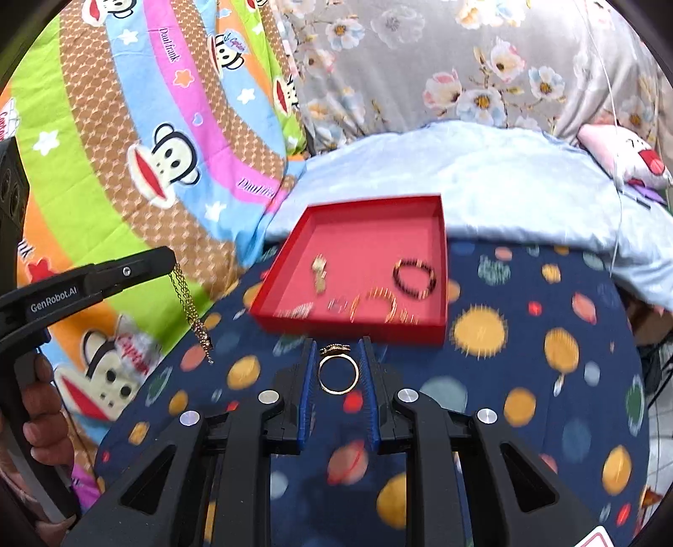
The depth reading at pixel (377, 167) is 73 cm.
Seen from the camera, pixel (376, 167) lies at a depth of 73 cm.
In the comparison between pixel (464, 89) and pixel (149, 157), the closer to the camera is pixel (149, 157).
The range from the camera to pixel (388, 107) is 94 cm.
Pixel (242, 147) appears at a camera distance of 67 cm.
